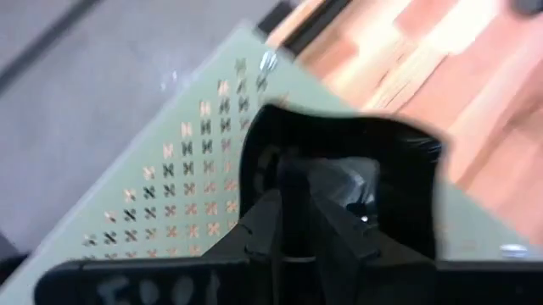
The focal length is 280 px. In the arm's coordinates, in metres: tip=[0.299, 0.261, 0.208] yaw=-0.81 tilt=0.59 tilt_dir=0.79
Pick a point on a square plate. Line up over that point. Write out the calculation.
Square plate: pixel (340, 186)
Spot straight below the gripper: (288, 215)
Error right in the image ~ 0.021 m
Error up in the image ~ 0.009 m
Image right, in the arm's axes = (cos(yaw), sin(yaw)) = (cos(-0.81), sin(-0.81)) = (0.689, -0.724)
Image up, in the arm's axes = (-sin(yaw), cos(yaw)) = (0.724, 0.689)
Move = error right * image right + error up * image up = 0.021 * (0.689, -0.724) + 0.009 * (0.724, 0.689) = (0.021, -0.009) m
New position = tip + move = (0.299, 0.261) + (0.021, -0.009) = (0.320, 0.252) m
Distance to move = sqrt(0.021**2 + (-0.009)**2) = 0.023 m
Lined up already (within 0.02 m)? 0.023 >= 0.02, so no
